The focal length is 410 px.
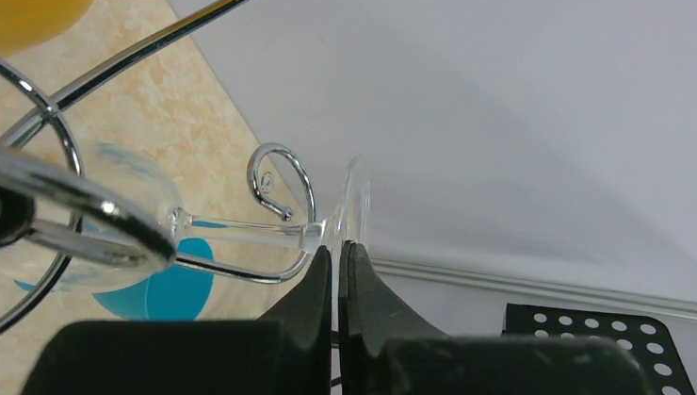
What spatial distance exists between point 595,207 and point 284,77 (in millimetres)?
528

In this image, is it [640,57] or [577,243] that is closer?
[640,57]

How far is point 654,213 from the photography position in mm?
630

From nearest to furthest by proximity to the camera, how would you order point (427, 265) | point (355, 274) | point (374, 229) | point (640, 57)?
1. point (355, 274)
2. point (640, 57)
3. point (374, 229)
4. point (427, 265)

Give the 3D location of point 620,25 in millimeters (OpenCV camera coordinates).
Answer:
(269, -170, 402)

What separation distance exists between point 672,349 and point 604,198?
0.960 ft

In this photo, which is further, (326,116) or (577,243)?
(577,243)

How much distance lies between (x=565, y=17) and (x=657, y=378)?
1.911ft

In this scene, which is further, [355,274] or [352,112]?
[352,112]

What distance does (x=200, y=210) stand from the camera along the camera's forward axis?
1.960 ft

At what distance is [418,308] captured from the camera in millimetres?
970

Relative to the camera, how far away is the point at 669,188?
57.5cm

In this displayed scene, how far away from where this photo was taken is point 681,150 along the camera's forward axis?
513 millimetres

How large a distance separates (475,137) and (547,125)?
95 millimetres

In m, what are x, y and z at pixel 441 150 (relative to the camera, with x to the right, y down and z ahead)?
(0.143, -0.073, 0.630)

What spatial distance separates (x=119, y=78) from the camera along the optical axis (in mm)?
451

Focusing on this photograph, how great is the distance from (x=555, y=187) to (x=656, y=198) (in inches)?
5.38

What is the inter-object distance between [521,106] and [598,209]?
265 mm

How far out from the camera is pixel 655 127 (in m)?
0.49

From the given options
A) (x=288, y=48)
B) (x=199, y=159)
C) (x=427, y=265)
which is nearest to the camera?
(x=288, y=48)

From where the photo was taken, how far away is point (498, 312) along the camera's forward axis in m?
0.92

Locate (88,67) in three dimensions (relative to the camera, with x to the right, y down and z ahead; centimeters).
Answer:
(-27.2, -13.6, 41.7)

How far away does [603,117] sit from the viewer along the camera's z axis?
1.644ft
